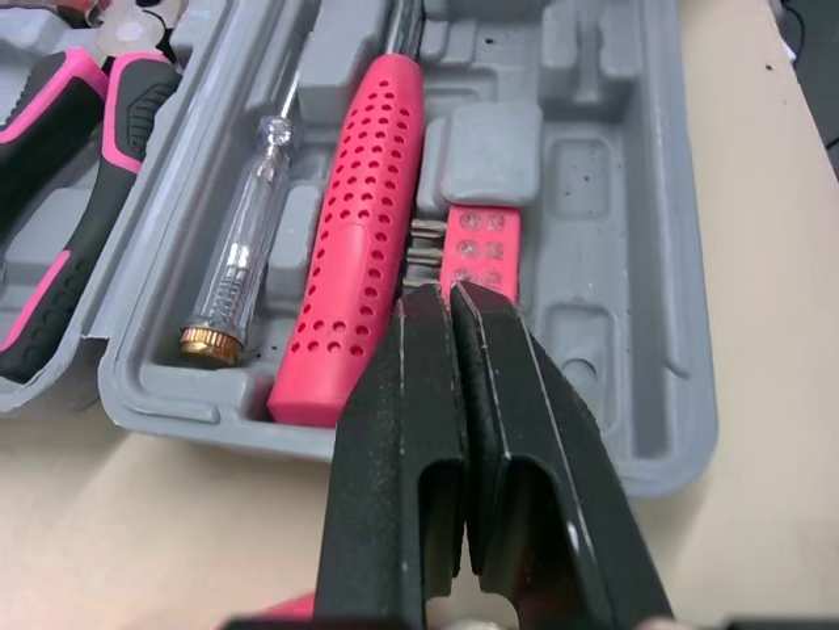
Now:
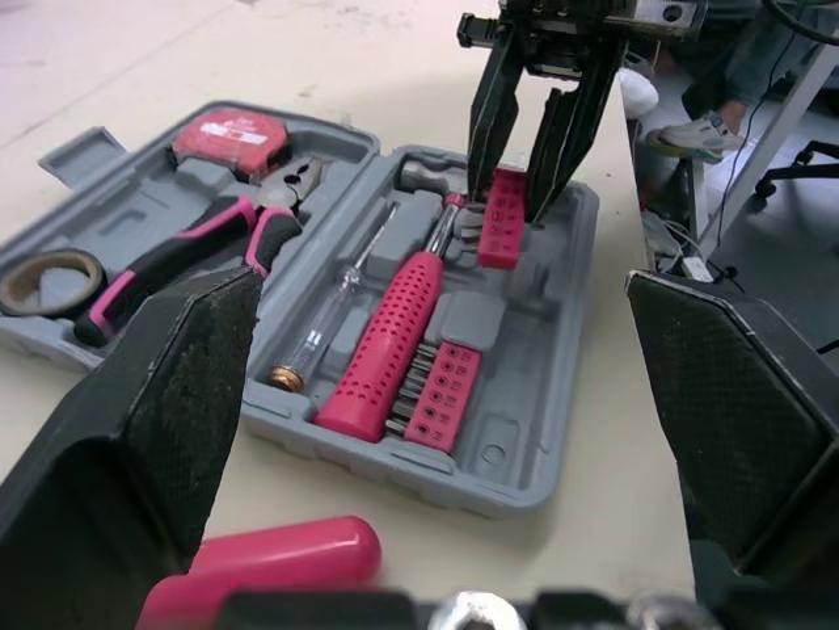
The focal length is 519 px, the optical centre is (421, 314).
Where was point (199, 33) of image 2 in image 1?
out of view
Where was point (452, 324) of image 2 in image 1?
[459, 172]
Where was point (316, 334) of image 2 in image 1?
[239, 248]
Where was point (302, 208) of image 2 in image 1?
[174, 41]
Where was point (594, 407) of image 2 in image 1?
[728, 249]
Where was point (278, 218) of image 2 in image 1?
[138, 69]
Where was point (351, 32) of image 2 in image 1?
out of view
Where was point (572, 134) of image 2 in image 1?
out of view
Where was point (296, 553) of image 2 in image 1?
out of view
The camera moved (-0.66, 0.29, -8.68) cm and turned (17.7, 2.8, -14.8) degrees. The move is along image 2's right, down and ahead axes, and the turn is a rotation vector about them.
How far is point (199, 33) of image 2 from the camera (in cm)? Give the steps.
Same point in image 1: out of view, so can't triangulate
Estimated depth ≈ 49.5 cm
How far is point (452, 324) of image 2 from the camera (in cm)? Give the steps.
Same point in image 1: (459, 172)
Lens distortion: small
Without the rotation = (459, 172) rotated by (-17.7, -2.8, 14.8) degrees = (446, 345)
Shift in y = 345 - 324 = 21 px
Pixels from centre = 345 - 314 = 31 px
Depth = (focal length * move down - pixels from centre * move ahead) / shift = (519 * 0.29 - 31 * (-8.68)) / 21 = (150.51 - (-269.08)) / 21 = 419.59 / 21 = 20.0 cm
